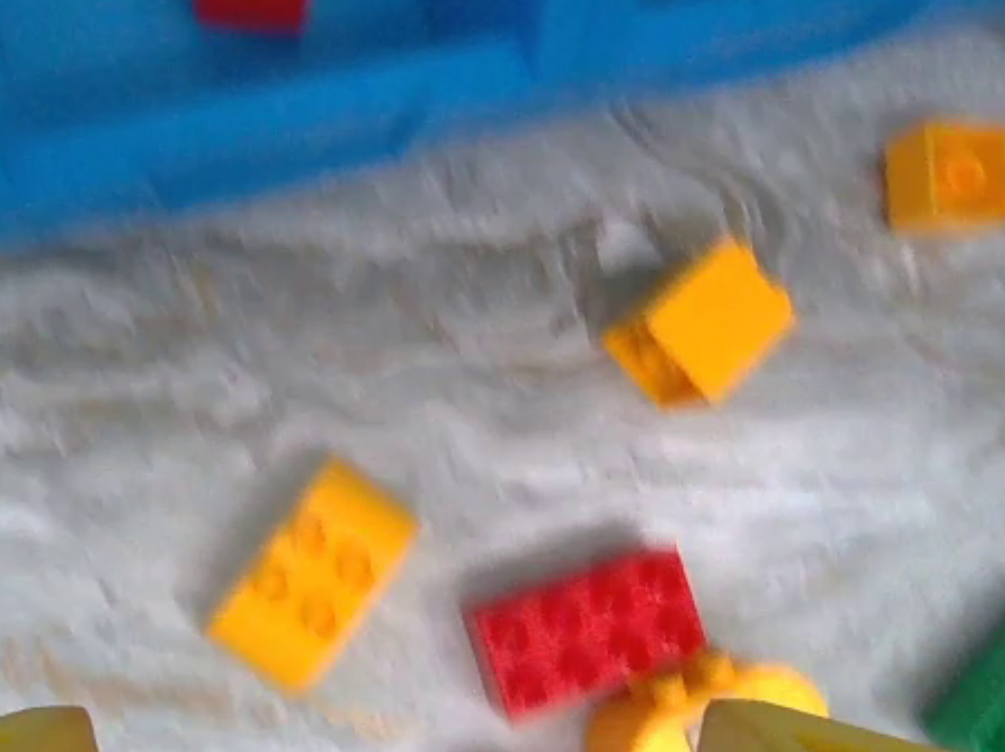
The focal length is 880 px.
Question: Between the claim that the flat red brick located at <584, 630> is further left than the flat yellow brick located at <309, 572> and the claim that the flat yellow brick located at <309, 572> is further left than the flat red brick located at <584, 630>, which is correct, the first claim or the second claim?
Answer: the second claim

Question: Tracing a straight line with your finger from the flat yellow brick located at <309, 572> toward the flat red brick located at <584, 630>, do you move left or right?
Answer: right

